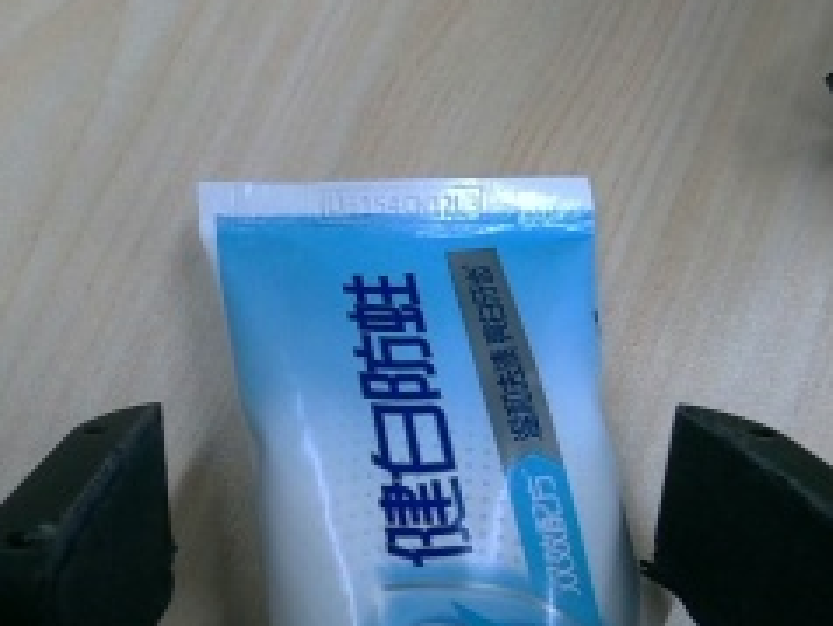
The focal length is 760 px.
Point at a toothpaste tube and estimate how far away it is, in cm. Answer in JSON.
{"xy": [407, 288], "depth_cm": 10.6}
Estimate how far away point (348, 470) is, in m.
0.091
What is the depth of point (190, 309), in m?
0.119
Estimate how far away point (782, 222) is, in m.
0.124
